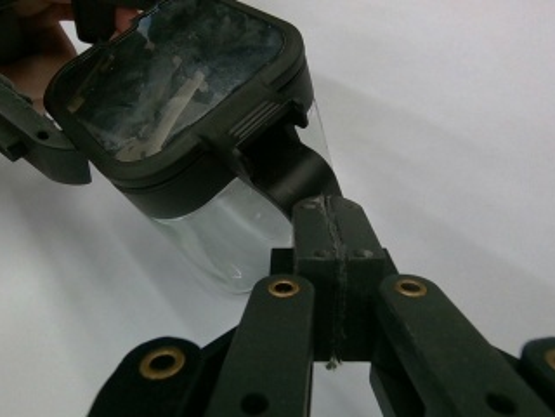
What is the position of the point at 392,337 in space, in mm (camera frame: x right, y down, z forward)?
(20, 22, 64)

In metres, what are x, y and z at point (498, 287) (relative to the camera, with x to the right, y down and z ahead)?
(0.084, 0.030, 0.138)

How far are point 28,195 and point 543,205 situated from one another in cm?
30.1

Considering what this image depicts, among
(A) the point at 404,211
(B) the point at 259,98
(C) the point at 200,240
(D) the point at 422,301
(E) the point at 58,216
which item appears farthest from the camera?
(E) the point at 58,216

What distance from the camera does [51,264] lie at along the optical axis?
0.219 m

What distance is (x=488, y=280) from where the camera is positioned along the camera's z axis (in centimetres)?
14.1

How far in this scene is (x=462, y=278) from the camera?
144mm

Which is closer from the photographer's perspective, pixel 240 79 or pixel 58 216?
pixel 240 79

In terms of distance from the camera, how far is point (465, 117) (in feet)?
0.610

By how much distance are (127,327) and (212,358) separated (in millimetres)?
139

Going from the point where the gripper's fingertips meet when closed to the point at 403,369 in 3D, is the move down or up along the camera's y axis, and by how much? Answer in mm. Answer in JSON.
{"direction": "down", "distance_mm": 22}

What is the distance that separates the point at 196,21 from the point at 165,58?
19mm

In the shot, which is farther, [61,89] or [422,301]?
[61,89]

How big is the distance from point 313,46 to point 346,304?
226 millimetres

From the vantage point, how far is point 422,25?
23.7 cm

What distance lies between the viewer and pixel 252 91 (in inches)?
4.20

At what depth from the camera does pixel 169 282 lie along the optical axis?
187 mm

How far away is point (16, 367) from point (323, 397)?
15.2 centimetres

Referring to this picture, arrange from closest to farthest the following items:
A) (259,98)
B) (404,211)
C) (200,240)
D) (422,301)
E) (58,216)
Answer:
1. (422,301)
2. (259,98)
3. (200,240)
4. (404,211)
5. (58,216)

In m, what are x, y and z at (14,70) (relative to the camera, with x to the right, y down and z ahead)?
(-0.119, -0.062, 0.175)

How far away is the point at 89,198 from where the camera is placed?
0.240m

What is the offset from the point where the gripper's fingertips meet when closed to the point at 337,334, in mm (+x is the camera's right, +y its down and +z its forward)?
(-2, 19, -35)

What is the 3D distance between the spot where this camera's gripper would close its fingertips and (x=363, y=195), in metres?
0.074

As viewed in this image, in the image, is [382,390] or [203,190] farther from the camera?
[203,190]

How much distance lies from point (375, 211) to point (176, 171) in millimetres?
101

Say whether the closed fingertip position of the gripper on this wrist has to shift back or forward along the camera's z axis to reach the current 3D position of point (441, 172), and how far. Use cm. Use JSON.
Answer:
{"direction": "forward", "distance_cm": 6.1}

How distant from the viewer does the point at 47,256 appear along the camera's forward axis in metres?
0.224
